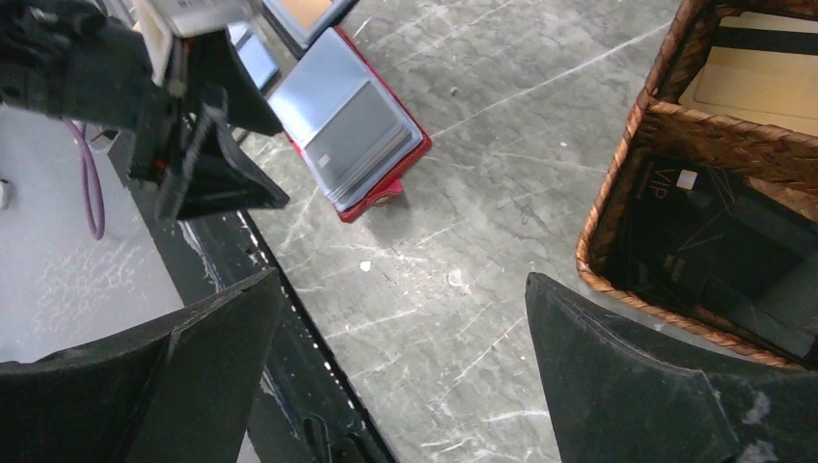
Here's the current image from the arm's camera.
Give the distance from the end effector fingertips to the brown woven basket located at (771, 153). 19.6 cm
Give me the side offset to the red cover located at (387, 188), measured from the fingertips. left: 1.9 cm
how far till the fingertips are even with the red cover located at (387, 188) 17.0 cm
